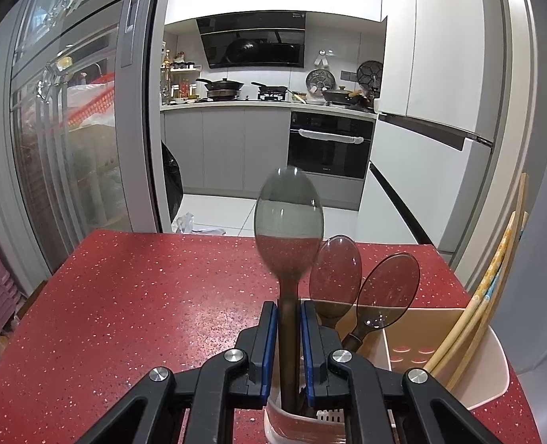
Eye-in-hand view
Quick one: depth of the surface at (341, 323)? Tell me briefly.
The depth of the surface at (341, 323) is 140 millimetres.
distance from camera to the surface at (288, 305)? Use a full sentence.
The surface at (288, 305) appears at a camera distance of 107 millimetres.
Can you tell how far the surface at (194, 50) is from the camera? Use a full sentence.
Along the camera's viewing axis, the surface at (194, 50) is 1848 millimetres out.
Is the surface at (265, 52) less than 2800 millimetres away from where the picture was taken? (yes/no)
Yes.
Is it the surface at (245, 172) or the surface at (153, 157) that's farther from the camera? Use a full sentence.
As for the surface at (245, 172) and the surface at (153, 157), the farther away is the surface at (245, 172).
please estimate depth for the surface at (261, 426)
Use a full sentence.
The camera is separated from the surface at (261, 426) by 163 millimetres.
